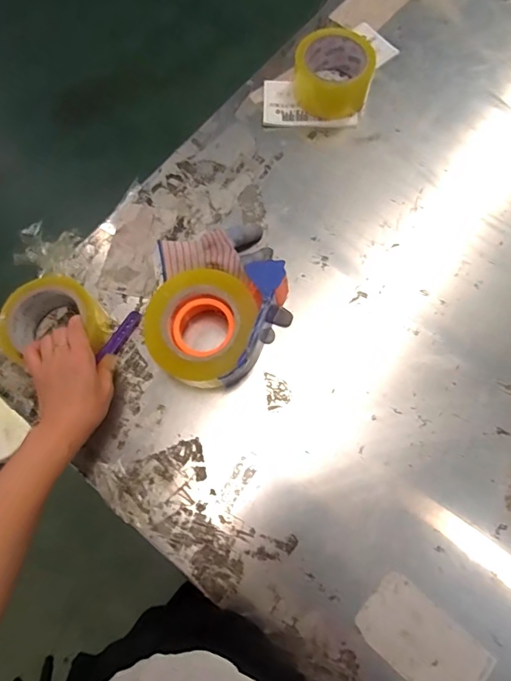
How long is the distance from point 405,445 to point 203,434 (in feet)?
0.757

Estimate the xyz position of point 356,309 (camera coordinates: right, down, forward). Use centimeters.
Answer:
(12.5, -3.9, 55.1)

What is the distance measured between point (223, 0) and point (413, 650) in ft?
6.395

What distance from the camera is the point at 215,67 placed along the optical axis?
169.5cm

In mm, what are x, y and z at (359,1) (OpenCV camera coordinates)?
(156, -508, 667)

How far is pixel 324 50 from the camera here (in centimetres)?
60.8

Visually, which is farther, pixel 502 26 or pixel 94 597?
pixel 94 597

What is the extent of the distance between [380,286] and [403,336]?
0.071 metres

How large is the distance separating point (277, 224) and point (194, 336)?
184 millimetres

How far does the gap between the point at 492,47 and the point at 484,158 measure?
18.0 centimetres

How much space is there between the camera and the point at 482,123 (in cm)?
61.0

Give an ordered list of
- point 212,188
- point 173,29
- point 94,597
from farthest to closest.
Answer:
point 173,29 → point 94,597 → point 212,188

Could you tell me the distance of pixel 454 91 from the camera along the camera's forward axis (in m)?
0.623

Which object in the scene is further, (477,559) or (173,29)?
(173,29)

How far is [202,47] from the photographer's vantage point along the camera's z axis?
166.8cm

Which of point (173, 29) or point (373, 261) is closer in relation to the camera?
point (373, 261)

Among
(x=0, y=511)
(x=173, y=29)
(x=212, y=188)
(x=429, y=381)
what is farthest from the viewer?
(x=173, y=29)

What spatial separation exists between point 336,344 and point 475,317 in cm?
17.0

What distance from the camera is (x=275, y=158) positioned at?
0.609m

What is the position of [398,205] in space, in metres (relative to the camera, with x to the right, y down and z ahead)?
(0.188, -0.177, 0.583)

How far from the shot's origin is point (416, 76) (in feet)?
2.064

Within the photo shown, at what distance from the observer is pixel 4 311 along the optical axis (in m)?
0.504

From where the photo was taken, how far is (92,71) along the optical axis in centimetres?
164.5
